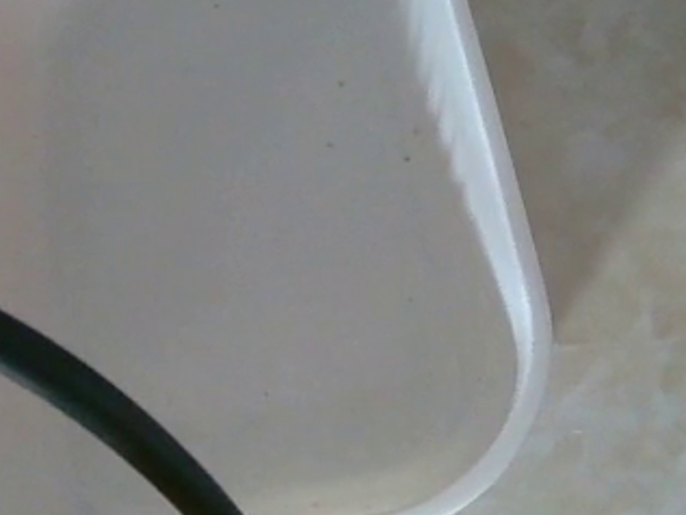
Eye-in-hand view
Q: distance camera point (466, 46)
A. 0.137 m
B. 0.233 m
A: B
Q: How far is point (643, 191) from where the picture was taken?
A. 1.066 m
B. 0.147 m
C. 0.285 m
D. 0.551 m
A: C
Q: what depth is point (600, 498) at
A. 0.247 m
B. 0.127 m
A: A
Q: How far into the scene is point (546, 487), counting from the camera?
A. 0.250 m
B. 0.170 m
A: A
